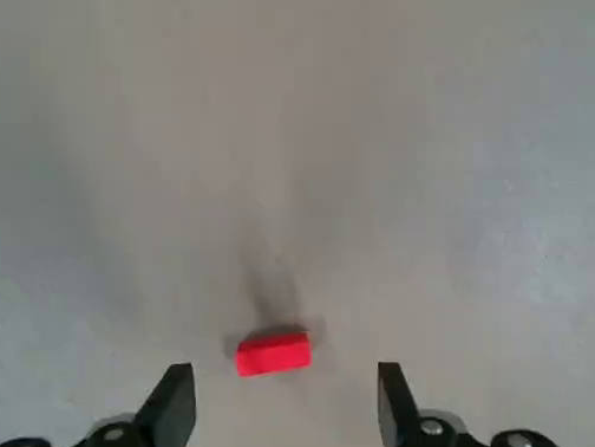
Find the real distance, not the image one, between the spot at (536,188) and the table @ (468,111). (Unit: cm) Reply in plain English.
The distance from the spot at (536,188) to the table @ (468,111) is 4.5 centimetres.
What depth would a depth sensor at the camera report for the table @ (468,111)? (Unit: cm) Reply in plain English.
The estimated depth of the table @ (468,111) from the camera is 19.0 centimetres.
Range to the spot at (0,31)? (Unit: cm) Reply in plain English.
The estimated depth of the spot at (0,31) from the camera is 19.0 centimetres.
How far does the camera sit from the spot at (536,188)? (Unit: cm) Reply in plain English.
The camera is separated from the spot at (536,188) by 19.4 centimetres.
